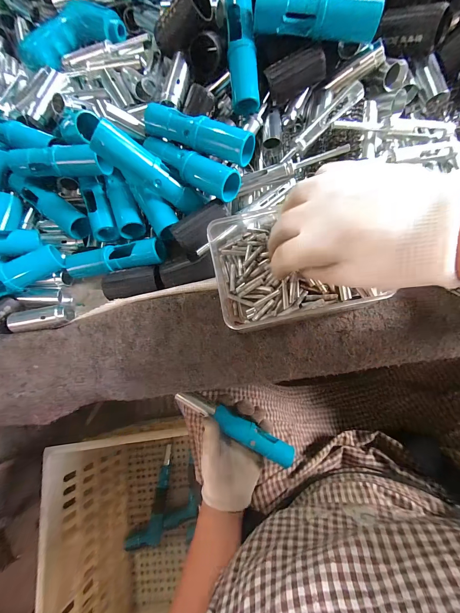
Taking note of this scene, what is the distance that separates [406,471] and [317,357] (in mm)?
275

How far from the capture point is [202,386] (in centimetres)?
28.6

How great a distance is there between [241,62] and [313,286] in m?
0.25

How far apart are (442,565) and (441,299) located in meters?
0.20

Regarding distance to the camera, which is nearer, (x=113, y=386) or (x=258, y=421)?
(x=113, y=386)

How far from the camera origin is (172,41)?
0.28 meters

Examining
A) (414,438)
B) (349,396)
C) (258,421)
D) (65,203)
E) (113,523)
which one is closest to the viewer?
(65,203)

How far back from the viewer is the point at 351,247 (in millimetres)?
157

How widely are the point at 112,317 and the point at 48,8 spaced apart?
19.29 inches

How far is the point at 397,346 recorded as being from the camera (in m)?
0.25

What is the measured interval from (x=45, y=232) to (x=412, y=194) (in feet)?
1.31

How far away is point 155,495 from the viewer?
2.496 feet

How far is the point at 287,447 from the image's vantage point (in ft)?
1.17

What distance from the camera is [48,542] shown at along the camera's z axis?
0.53m

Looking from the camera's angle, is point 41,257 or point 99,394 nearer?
point 99,394

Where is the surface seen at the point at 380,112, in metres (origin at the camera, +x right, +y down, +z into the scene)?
(0.165, -0.213, 0.283)

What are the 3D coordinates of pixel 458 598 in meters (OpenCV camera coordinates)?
(0.132, 0.169, 0.149)

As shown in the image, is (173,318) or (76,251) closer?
(173,318)

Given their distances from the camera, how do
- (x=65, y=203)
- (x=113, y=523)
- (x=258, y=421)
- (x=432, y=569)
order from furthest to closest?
(x=113, y=523), (x=258, y=421), (x=65, y=203), (x=432, y=569)

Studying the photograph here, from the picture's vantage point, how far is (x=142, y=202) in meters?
0.29

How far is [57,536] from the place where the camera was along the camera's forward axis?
0.54m

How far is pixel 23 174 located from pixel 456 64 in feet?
1.62

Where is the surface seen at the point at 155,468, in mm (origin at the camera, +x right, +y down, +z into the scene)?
(-234, 507, 807)
